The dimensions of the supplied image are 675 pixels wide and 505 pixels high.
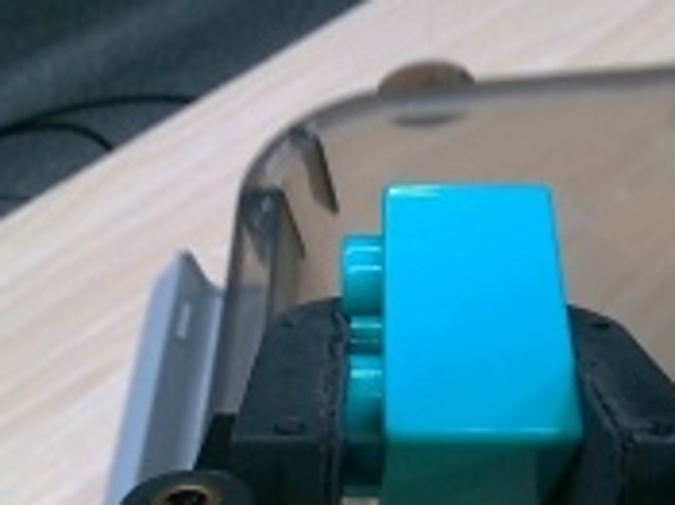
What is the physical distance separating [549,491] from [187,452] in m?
0.103

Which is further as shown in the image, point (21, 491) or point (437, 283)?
point (21, 491)

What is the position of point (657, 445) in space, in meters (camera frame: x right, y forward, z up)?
(0.028, 0.072, -0.017)

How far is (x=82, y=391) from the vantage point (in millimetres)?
324

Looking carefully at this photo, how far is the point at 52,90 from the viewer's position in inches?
63.32

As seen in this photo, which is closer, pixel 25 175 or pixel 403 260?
pixel 403 260

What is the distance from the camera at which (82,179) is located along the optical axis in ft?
1.366

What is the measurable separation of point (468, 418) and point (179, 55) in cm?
162.5

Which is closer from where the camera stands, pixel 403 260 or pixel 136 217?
pixel 403 260

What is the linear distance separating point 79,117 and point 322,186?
142.5cm

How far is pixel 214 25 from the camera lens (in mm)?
1687

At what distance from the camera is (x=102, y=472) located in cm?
29.8

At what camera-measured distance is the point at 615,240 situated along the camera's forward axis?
0.233 metres

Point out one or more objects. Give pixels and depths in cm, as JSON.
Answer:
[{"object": "turquoise plastic building brick", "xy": [472, 333], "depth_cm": 9.1}]

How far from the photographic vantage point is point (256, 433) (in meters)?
0.074

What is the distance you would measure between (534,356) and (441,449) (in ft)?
0.049

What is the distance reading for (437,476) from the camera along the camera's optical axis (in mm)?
87

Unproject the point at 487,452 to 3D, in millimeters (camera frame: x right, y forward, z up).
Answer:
(16, 84, -21)
